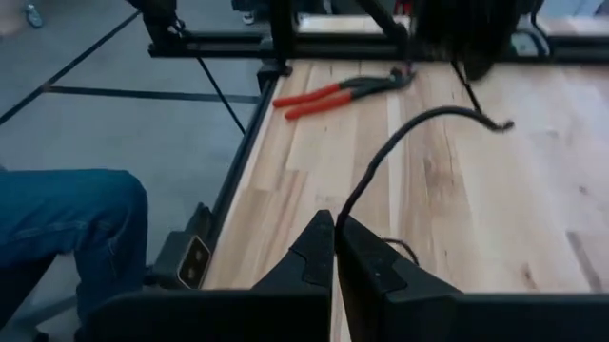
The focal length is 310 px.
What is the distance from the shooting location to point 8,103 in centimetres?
193.1

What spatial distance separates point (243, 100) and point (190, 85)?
400 mm

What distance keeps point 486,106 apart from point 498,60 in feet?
0.420

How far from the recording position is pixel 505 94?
18.37 inches

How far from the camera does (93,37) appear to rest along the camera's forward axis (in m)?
2.464

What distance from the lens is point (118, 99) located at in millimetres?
1873

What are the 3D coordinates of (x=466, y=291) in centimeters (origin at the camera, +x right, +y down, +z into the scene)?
(14.9, 11.0, 28.4)

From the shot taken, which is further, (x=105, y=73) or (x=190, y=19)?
(x=190, y=19)

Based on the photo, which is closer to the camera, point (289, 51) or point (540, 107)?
point (540, 107)

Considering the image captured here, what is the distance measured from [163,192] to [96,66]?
1.434 meters

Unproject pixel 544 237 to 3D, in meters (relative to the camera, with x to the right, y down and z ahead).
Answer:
(0.244, 0.067, 0.312)

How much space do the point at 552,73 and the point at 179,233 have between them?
1.954ft

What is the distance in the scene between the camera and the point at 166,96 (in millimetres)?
1854

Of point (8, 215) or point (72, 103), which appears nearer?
point (8, 215)

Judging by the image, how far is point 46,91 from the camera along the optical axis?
1.988 metres

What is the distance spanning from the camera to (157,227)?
4.111 feet

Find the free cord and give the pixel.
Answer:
[347, 211]

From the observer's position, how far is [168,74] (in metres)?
2.018
